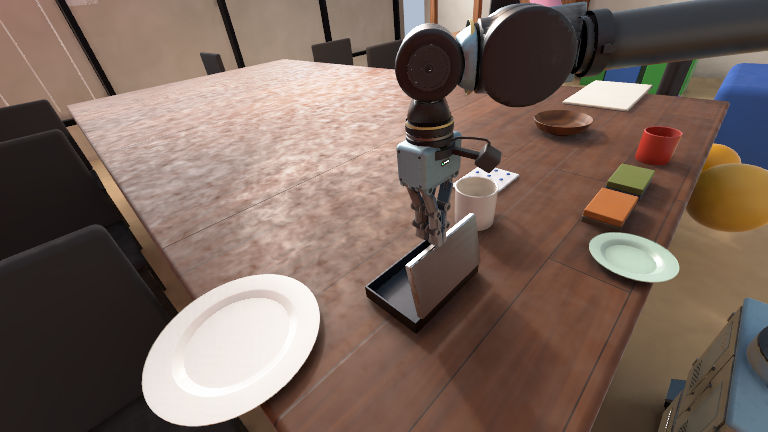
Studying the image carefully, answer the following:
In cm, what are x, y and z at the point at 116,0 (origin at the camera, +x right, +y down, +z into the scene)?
(-295.1, -237.8, 352.4)

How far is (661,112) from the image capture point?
4.260 ft

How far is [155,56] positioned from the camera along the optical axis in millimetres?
3926

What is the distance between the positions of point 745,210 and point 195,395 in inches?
85.01

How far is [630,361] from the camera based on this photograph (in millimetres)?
1301

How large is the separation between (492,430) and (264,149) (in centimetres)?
126.6

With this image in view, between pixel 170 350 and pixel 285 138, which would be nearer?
pixel 170 350

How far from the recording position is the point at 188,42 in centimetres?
410.8

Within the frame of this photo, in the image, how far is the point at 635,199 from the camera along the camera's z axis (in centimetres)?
76.8

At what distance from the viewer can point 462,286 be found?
25.03 inches

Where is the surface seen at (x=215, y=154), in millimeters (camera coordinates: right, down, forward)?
(-715, -261, 1356)

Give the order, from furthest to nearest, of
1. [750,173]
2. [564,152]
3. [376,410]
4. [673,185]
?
[750,173], [564,152], [673,185], [376,410]

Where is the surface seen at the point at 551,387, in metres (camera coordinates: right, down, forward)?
(0.245, 0.251, 0.468)

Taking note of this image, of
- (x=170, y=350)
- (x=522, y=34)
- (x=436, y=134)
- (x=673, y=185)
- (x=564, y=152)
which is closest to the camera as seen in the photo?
(x=522, y=34)

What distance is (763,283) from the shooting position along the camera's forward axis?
61.10 inches

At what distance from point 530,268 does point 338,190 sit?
0.595m

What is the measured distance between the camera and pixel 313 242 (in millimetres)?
800

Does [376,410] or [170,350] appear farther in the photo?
[170,350]

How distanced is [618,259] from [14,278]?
3.834ft

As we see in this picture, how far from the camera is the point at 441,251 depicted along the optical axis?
537mm

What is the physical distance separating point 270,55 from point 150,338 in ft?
16.554

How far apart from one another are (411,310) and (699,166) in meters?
0.990

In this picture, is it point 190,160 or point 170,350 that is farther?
point 190,160
